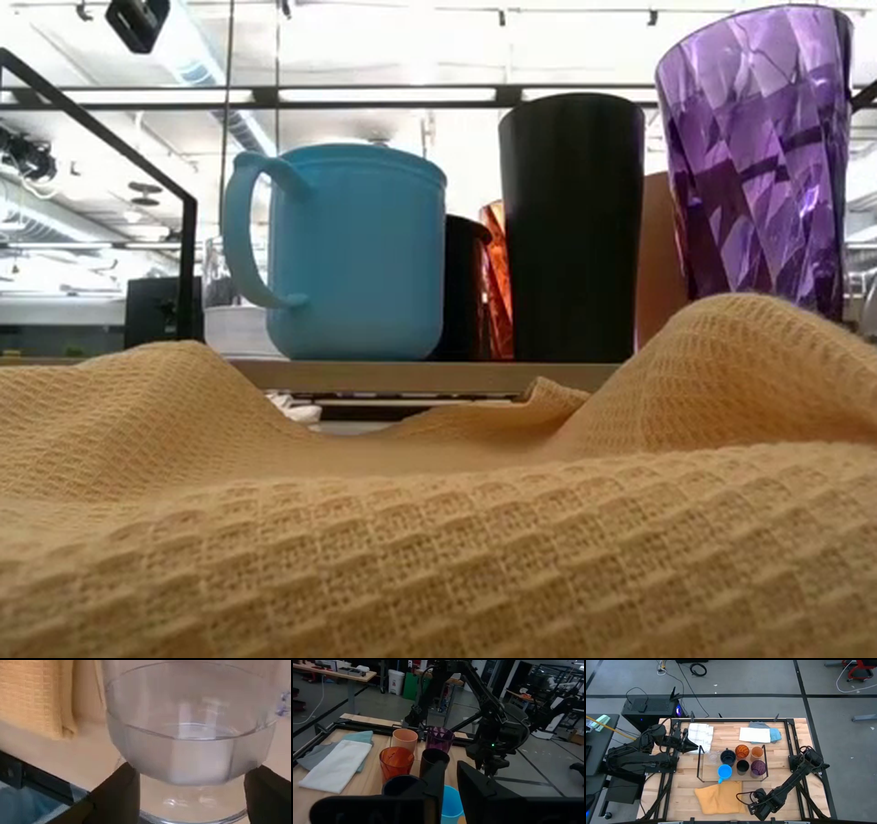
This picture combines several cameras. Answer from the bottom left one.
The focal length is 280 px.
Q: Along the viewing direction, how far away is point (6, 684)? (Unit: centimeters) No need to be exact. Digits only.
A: 14
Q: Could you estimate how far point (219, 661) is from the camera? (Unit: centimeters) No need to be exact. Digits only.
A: 13
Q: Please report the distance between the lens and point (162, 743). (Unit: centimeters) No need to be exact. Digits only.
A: 9
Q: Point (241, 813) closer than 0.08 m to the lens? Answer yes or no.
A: no
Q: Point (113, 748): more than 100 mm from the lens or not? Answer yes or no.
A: yes
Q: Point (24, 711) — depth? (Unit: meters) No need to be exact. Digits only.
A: 0.15
